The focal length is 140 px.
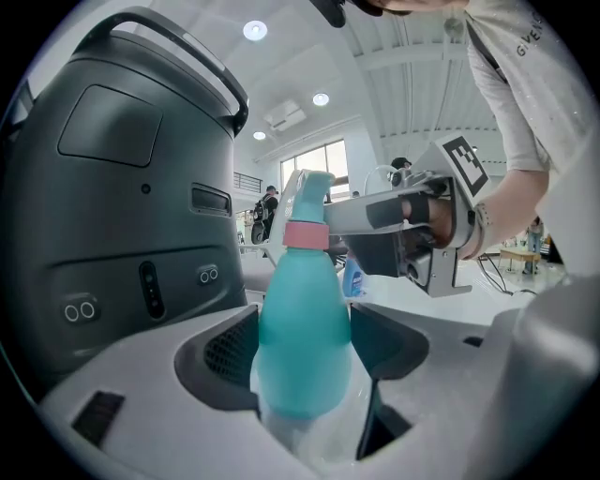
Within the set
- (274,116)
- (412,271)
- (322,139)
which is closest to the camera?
(412,271)

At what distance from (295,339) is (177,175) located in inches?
11.78

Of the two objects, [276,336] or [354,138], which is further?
[354,138]

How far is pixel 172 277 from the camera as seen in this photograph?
0.592 ft

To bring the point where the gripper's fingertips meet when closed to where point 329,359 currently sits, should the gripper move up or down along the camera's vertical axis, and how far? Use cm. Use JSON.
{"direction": "down", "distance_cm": 2.0}

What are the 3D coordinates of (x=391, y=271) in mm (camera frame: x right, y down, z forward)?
(106, 40, 149)

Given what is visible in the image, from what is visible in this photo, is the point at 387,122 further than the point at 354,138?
No

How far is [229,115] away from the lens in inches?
12.08

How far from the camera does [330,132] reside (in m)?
4.59

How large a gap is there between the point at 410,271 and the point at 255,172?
7.24 metres

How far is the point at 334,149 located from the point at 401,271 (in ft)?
20.22

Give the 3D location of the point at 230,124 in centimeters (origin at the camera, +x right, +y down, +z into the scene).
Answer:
(-20.8, -33.0, 31.9)

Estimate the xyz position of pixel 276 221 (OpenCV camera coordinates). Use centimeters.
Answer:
(-10.5, -6.5, 56.4)

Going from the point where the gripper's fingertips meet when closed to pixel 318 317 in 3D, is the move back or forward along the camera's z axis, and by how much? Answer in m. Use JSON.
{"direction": "back", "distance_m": 0.038}

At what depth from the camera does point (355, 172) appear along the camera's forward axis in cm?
441.6

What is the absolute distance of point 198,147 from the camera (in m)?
0.23

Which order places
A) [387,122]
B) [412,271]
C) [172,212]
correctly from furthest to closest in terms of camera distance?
1. [387,122]
2. [172,212]
3. [412,271]

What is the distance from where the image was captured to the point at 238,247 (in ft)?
1.27

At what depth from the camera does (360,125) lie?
3.96 metres

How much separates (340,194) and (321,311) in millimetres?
5601

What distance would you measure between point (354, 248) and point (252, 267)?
0.58 metres

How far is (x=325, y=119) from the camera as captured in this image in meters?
4.27

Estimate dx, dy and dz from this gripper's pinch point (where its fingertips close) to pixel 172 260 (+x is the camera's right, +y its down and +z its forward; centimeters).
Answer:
(-22.2, -1.6, 7.6)

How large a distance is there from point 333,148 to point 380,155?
2.89m

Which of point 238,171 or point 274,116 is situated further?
point 238,171

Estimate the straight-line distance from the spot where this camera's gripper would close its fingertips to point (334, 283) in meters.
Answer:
0.04

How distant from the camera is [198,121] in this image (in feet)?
0.69
